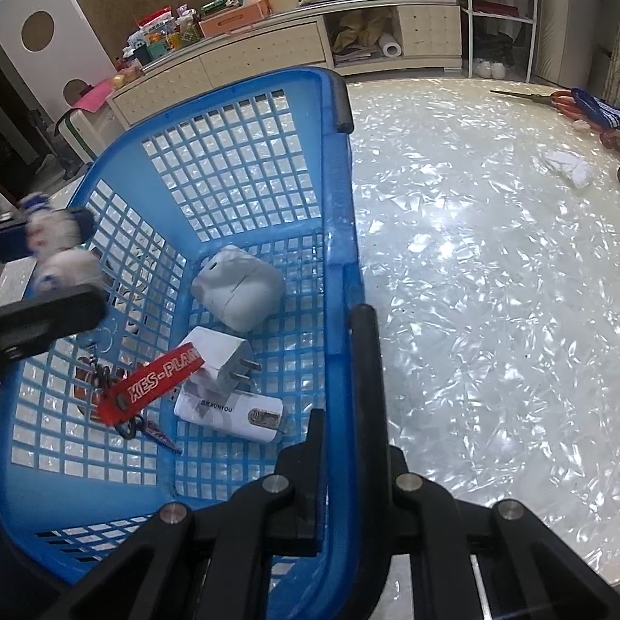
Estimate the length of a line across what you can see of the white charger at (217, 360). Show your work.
Actual size ≈ 3.9 cm
Edge pixels: (203, 388), (231, 335)
Size in the image = √((231 − 203)² + (388 − 335)²) = 60 px
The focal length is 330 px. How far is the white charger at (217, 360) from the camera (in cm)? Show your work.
Distance from the camera = focal length × actual size / size in the image = 330 × 3.9 / 60 = 21.4 cm
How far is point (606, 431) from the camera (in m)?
0.171
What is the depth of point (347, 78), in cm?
126.8
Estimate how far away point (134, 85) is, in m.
1.106
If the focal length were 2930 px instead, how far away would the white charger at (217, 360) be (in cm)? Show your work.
Distance from the camera = focal length × actual size / size in the image = 2930 × 3.9 / 60 = 190.4 cm
